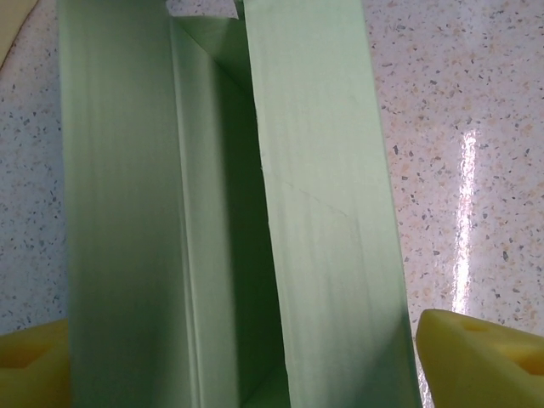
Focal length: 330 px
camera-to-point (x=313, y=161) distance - 8.9 cm
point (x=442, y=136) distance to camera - 19.7 cm
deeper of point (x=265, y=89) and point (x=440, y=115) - point (x=440, y=115)
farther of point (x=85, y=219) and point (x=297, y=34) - point (x=297, y=34)
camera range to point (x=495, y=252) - 18.7 cm
